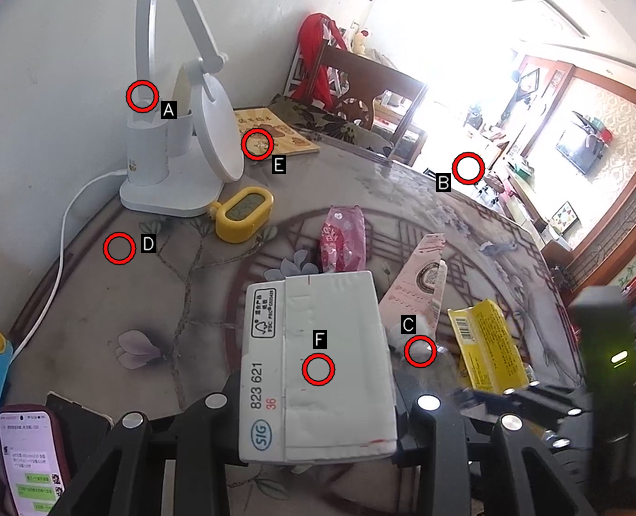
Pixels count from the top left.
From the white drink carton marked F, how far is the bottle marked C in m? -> 0.159
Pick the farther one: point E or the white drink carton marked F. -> point E
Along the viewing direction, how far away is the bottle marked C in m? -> 0.210
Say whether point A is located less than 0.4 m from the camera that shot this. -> Yes
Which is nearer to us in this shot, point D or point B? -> point D
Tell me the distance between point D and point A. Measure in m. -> 0.178
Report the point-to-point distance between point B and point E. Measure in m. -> 3.813
